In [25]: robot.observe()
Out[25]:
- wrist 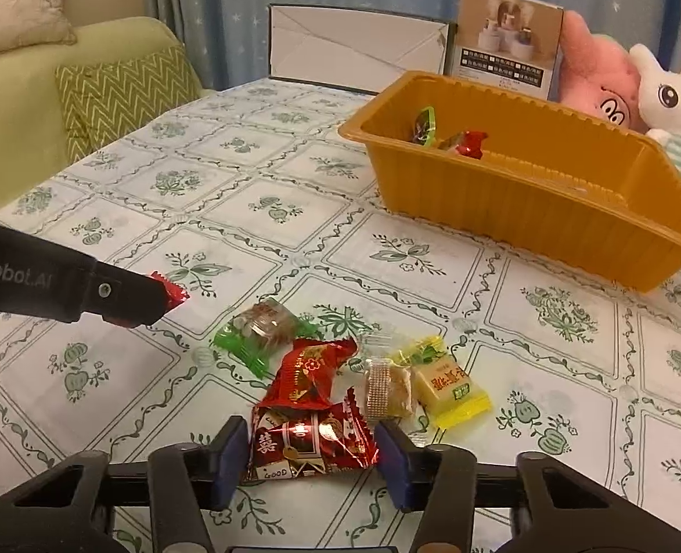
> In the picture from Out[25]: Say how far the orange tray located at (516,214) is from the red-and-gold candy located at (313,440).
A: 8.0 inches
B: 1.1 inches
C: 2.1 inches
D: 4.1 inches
A: 8.0 inches
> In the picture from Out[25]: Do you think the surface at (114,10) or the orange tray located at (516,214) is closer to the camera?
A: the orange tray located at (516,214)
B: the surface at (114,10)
A: the orange tray located at (516,214)
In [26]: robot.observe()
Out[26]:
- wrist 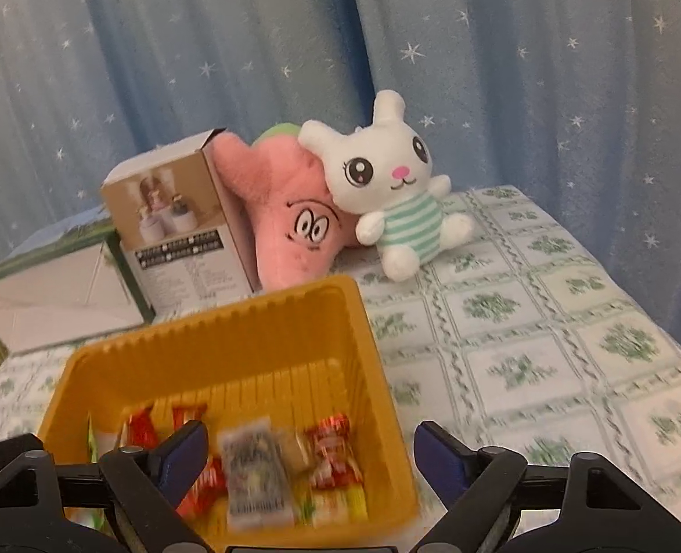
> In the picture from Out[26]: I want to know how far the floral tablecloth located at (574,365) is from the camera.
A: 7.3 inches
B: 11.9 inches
B: 11.9 inches
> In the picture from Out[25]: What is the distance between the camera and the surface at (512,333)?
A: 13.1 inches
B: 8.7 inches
B: 8.7 inches
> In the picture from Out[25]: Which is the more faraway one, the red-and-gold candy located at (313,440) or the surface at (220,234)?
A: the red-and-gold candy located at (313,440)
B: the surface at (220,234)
B: the surface at (220,234)
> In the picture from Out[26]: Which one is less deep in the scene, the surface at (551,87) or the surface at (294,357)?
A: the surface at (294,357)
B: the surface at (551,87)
A: the surface at (294,357)
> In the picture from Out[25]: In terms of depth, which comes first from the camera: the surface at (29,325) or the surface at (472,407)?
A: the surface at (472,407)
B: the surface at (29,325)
A: the surface at (472,407)
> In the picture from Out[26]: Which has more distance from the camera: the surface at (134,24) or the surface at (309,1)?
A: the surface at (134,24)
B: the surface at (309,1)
A: the surface at (134,24)
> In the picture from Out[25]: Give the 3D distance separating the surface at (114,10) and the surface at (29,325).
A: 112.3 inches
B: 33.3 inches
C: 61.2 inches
C: 61.2 inches
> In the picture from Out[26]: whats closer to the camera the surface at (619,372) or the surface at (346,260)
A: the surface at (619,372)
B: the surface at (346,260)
A: the surface at (619,372)
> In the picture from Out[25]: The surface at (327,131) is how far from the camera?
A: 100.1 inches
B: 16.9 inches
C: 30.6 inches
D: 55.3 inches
B: 16.9 inches
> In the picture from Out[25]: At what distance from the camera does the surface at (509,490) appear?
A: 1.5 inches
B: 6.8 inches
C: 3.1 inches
C: 3.1 inches
